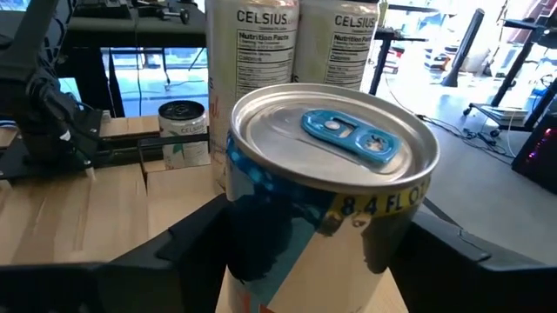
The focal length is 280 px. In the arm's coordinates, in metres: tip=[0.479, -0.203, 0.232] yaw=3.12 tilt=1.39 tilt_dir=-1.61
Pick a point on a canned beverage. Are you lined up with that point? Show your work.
Canned beverage: pixel (331, 138)
Spot straight below the gripper: (311, 204)
Offset right in the picture ≈ -0.002 m
Offset up in the picture ≈ -0.016 m (as if seen from straight overhead; perspective puts the point's pixel above the landing spot)
Picture right, in the arm's axes = (cos(yaw), sin(yaw)) = (cos(3.12), sin(3.12)) = (-1.000, 0.022)
Picture up, in the arm's axes = (-sin(yaw), cos(yaw)) = (-0.022, -1.000)
Move = offset right * picture right + offset up * picture up = -0.002 * (-1.000, 0.022) + (-0.016) * (-0.022, -1.000) = (0.002, 0.016) m
New position = tip + move = (0.479, -0.203) + (0.002, 0.016) = (0.481, -0.187) m
Distance to move = sqrt(0.002^2 + 0.016^2) = 0.016 m
Lined up (within 0.02 m)? 0.016 < 0.02, so yes
